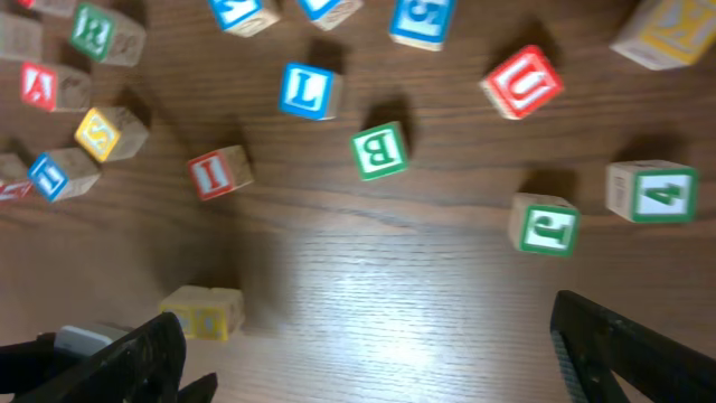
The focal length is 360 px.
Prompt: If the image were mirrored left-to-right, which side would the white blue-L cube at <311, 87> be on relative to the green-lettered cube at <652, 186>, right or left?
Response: right

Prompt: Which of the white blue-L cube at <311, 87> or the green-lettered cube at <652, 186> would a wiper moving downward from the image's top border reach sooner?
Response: the white blue-L cube

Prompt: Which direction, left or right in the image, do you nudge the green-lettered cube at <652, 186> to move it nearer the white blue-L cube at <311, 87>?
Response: left

